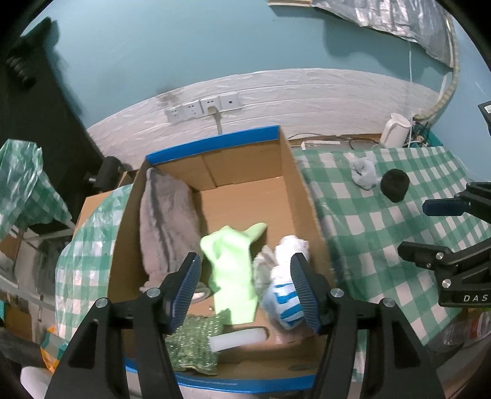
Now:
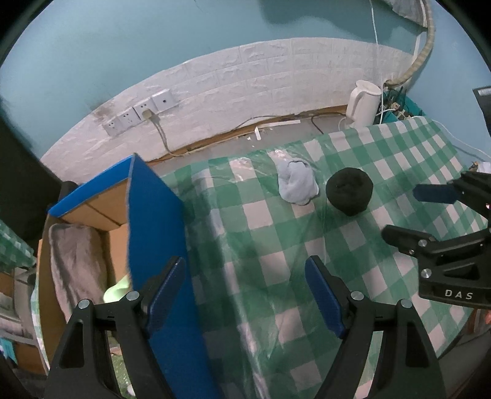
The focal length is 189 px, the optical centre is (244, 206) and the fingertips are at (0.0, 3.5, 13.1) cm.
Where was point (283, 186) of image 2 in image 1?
[356, 175]
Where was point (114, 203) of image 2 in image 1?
[232, 162]
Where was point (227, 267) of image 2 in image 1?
[327, 218]
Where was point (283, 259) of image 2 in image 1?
[359, 220]
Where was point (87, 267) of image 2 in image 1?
[185, 213]
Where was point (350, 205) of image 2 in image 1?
[396, 192]
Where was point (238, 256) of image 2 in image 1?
[333, 212]
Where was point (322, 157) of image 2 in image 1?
[376, 163]
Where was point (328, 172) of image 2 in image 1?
[380, 173]
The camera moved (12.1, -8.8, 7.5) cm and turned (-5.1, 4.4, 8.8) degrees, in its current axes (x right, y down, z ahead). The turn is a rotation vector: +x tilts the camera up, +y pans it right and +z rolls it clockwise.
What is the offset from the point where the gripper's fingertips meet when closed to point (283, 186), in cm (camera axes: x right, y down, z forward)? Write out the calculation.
Same point in image 1: (356, 175)
Lens distortion: too large to triangulate
Estimated depth ≈ 22.3 cm
Right of the camera = (x − centre x) × depth ÷ focal length = (283 − 244) × 22.3 ÷ 189 = 4.6 cm
Down from the camera = (y − centre y) × depth ÷ focal length = (186 − 206) × 22.3 ÷ 189 = -2.4 cm
From the fingertips = (right, down, depth) − fingertips = (4.6, -2.4, 22.3) − (0.0, 3.5, 13.1) = (4.6, -5.9, 9.2) cm
Is that point where the fingertips would close? no
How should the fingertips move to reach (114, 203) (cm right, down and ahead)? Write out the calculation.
Same point in image 1: (232, 162)
Lens distortion: too large to triangulate
Estimated depth ≈ 21.4 cm
Right of the camera ≈ -17.7 cm
Down from the camera ≈ -0.5 cm
From the fingertips = (right, down, depth) − fingertips = (-17.7, -0.5, 21.4) − (0.0, 3.5, 13.1) = (-17.7, -4.0, 8.3) cm
Is that point where the fingertips would close? no
